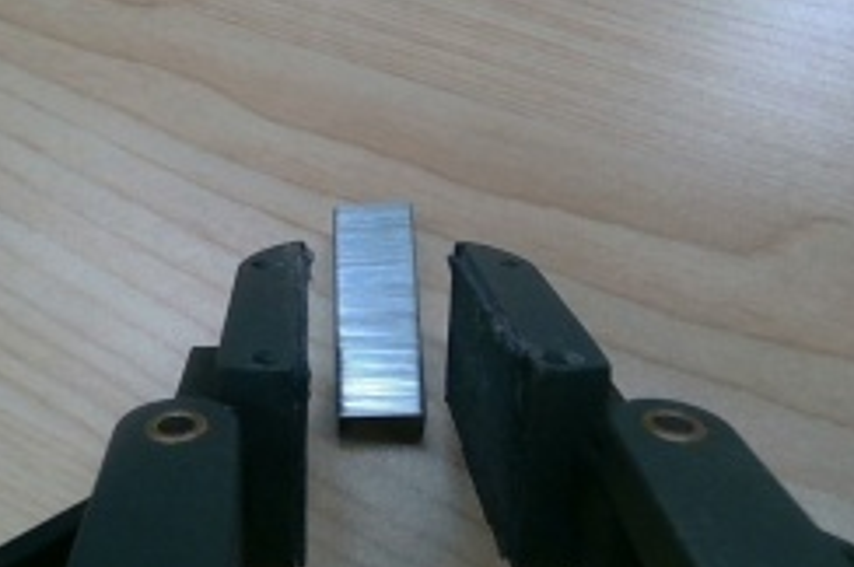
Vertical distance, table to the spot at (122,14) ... 0.0 centimetres
